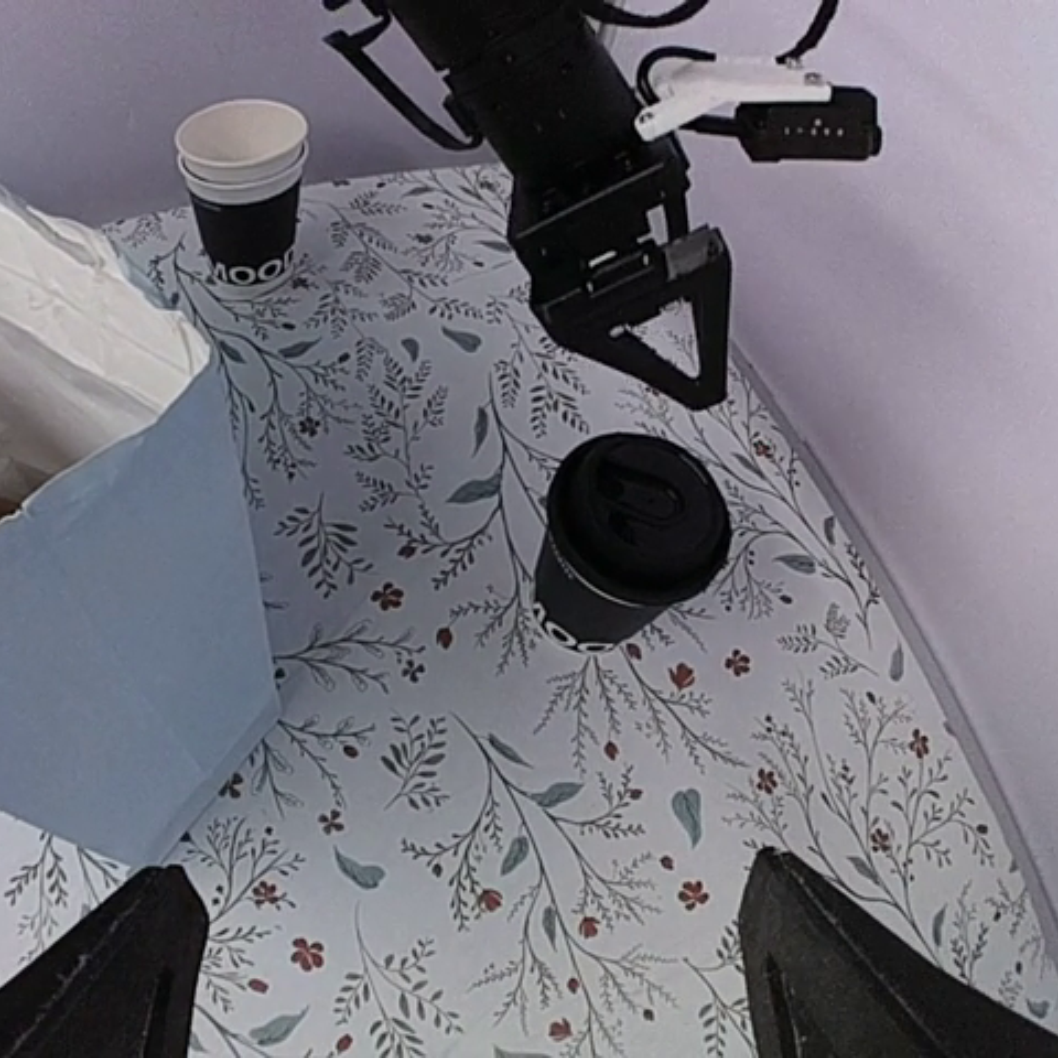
Question: the round black lid how wide
Answer: I'd put it at 0.083 metres.

Question: If you measured from the camera, would the cup located at (245, 144) or the round black lid be closer?
Answer: It's the round black lid.

Question: What's the spatial distance between the cup located at (245, 144) and the round black lid located at (638, 512)?
Answer: ~0.356 metres

